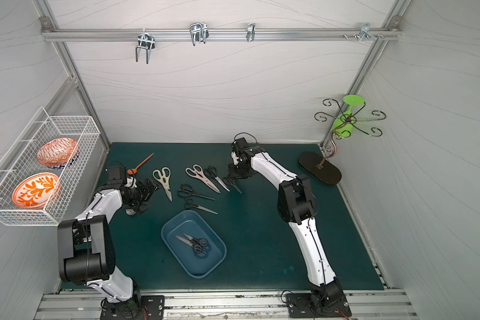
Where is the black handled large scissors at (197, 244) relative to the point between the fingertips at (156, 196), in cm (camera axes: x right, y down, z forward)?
16.6, 17.8, -5.5
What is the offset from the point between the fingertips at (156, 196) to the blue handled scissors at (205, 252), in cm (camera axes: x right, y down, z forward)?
19.7, 20.2, -6.7
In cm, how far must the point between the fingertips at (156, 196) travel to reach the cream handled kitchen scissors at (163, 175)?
18.2
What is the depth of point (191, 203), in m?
1.011
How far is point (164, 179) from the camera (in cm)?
108.6
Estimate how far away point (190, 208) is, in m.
0.995
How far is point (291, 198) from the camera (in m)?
0.660
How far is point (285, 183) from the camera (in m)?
0.668
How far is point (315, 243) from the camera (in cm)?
67.0
